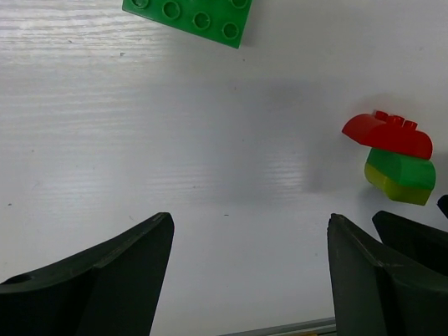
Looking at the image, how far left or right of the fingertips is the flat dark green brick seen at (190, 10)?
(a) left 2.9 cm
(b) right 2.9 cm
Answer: a
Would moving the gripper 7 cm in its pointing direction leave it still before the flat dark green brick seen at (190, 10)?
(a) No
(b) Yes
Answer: b
